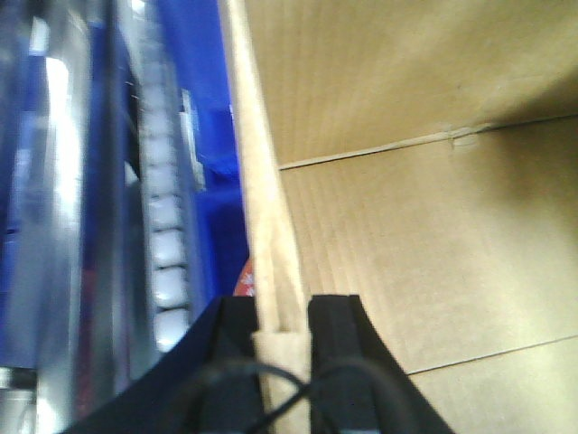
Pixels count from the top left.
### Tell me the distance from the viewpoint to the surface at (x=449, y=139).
Approx. 13.2 inches.

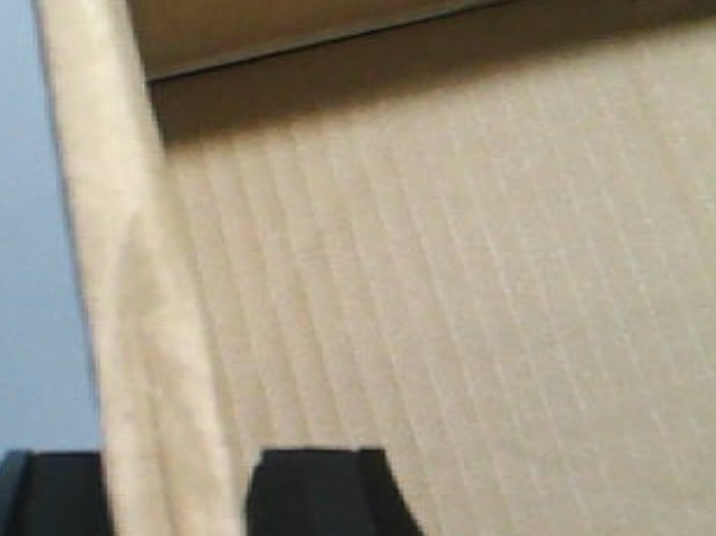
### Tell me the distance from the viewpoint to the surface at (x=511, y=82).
Approx. 12.7 inches.

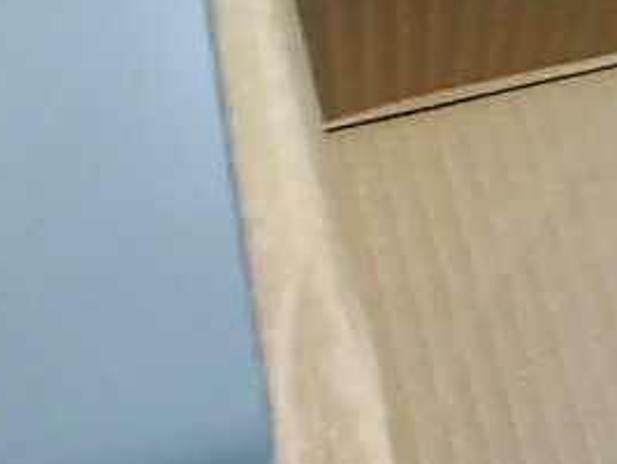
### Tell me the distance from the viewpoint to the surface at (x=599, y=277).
Approx. 12.0 inches.

